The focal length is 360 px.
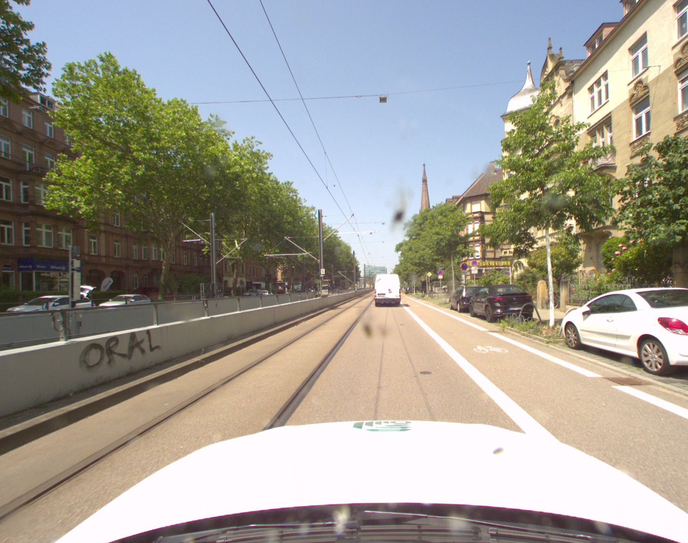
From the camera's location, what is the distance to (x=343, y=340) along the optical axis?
34.4ft

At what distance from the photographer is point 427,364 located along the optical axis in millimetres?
6960

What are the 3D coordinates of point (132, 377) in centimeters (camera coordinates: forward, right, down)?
(621, -343, 173)

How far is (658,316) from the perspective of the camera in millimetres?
5367

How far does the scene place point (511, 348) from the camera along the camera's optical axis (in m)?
8.42

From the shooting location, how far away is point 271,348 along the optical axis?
9513 millimetres

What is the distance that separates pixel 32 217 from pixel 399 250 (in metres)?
52.8

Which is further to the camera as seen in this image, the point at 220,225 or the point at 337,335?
the point at 220,225

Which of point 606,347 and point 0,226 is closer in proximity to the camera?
point 606,347

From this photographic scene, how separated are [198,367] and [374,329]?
22.3 ft

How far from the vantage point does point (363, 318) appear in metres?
17.7

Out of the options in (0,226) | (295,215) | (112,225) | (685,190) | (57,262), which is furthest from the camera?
(295,215)

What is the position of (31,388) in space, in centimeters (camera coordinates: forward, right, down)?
(466, -373, 140)

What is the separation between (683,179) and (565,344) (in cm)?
511

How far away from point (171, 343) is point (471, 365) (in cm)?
596

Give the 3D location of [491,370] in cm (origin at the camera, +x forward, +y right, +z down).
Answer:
(621, 270, 178)

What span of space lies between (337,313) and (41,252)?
30.2 meters

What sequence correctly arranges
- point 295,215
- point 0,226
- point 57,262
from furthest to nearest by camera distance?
point 295,215, point 57,262, point 0,226

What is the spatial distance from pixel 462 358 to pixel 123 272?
4966 cm

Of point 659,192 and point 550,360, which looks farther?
point 659,192

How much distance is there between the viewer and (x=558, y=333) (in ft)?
30.6

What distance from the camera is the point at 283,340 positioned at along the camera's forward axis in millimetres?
11111

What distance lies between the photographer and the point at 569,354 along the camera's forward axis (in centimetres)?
748
